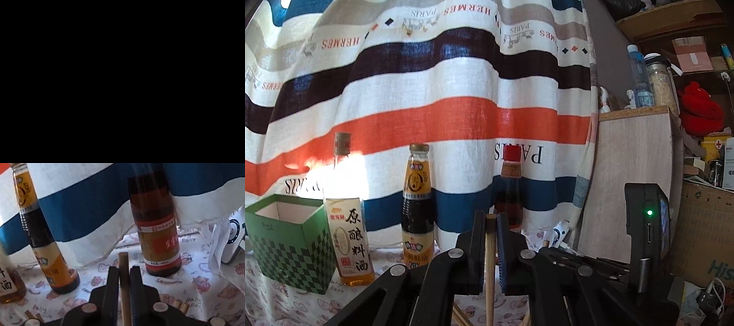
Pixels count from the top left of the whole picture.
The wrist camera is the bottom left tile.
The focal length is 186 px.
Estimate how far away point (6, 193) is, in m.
0.276
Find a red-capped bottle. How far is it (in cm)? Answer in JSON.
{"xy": [155, 213], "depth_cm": 25.7}
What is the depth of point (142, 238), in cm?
27.6
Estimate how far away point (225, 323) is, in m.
0.063
